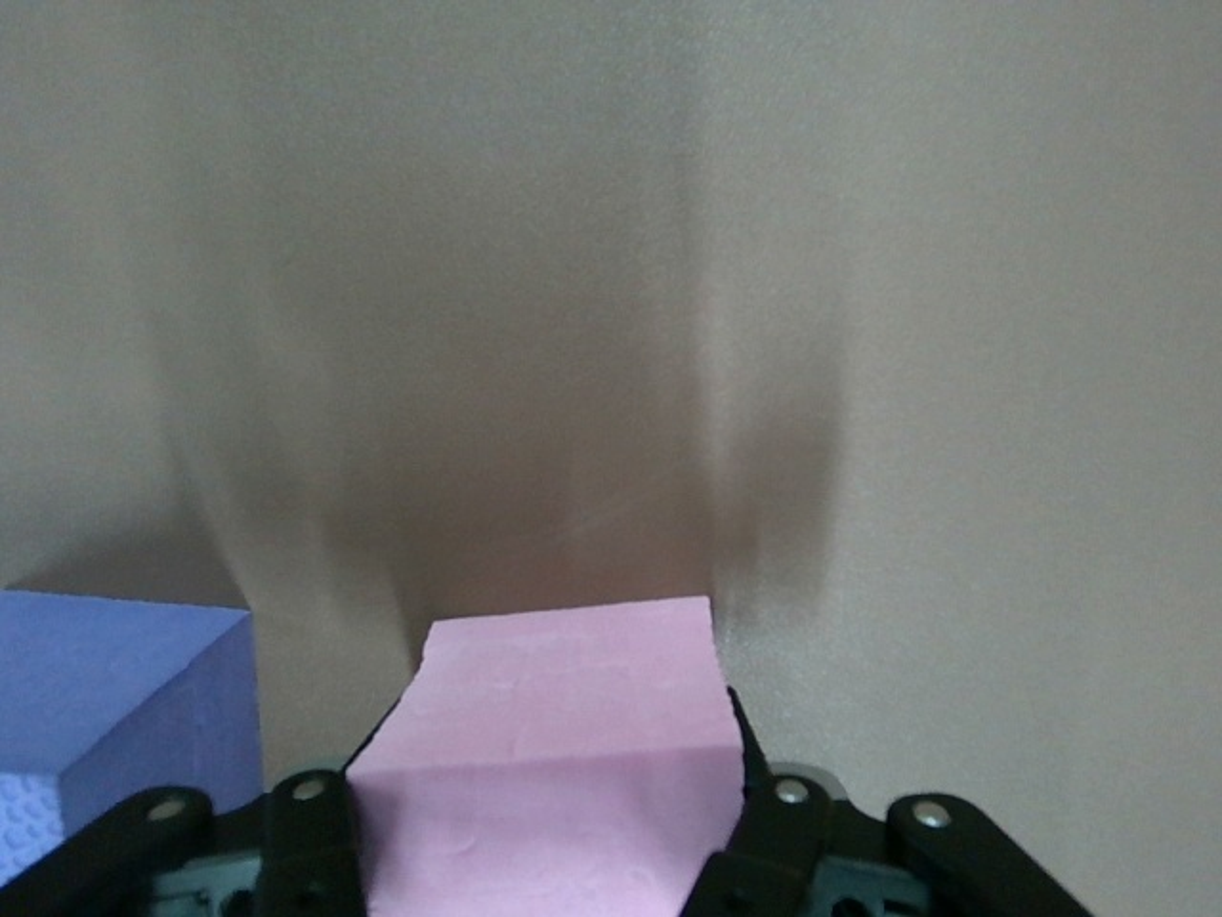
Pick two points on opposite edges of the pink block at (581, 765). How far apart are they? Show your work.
Physical size ≈ 6.1 cm
Edges: (353, 786), (739, 751)
Size in the image = √((739 − 353)² + (786 − 751)²) = 388 px
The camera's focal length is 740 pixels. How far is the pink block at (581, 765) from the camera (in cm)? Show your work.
Depth = focal length × physical size / size in the image = 740 × 6.1 / 388 = 11.6 cm
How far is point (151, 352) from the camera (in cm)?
15.6
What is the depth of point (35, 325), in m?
0.155
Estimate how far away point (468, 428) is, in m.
0.158
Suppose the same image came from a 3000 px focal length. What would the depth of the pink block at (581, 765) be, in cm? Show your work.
Depth = focal length × physical size / size in the image = 3000 × 6.1 / 388 = 47.2 cm
